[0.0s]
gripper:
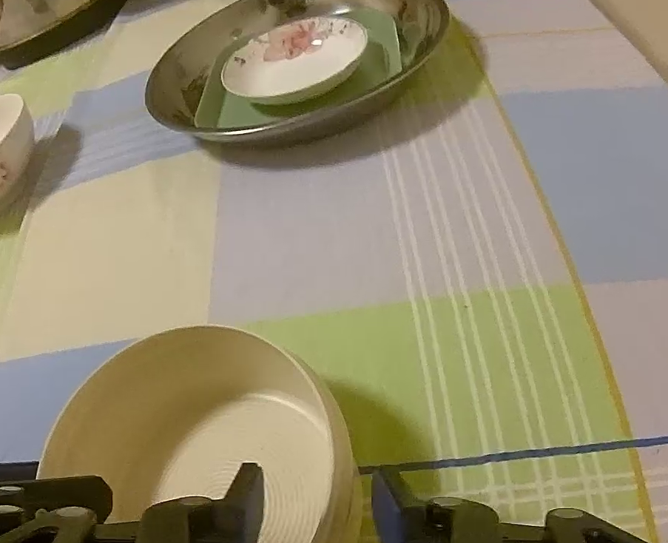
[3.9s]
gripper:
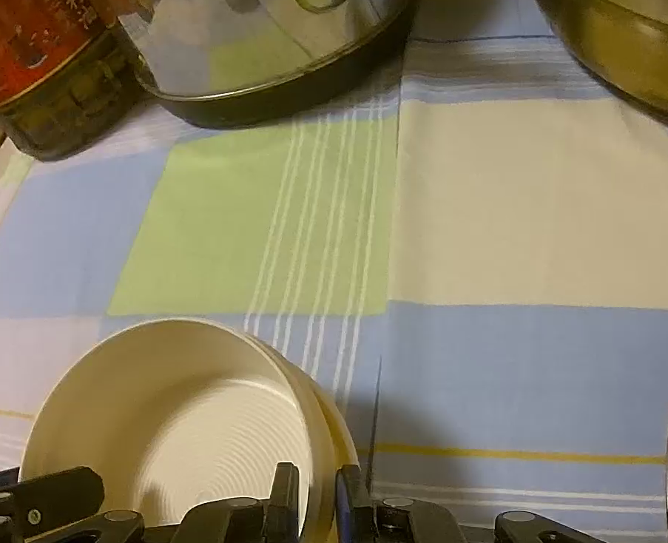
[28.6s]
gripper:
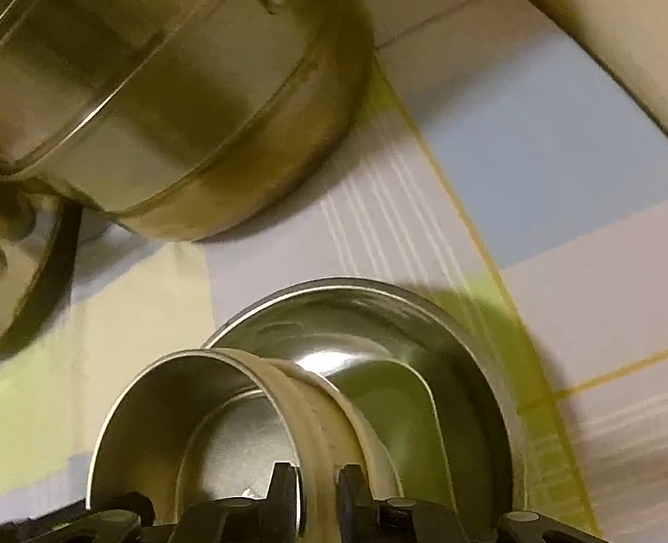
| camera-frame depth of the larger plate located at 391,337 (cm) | 26.1 |
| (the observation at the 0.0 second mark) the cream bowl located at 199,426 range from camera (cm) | 20.4 |
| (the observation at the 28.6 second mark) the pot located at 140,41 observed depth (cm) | 25.0 |
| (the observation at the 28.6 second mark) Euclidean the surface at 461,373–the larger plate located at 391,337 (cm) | 4.2 |
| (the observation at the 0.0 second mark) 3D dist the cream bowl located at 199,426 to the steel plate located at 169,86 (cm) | 27.2 |
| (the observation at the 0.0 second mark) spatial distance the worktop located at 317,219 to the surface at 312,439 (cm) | 13.2 |
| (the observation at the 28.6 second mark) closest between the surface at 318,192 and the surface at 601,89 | surface at 601,89 |
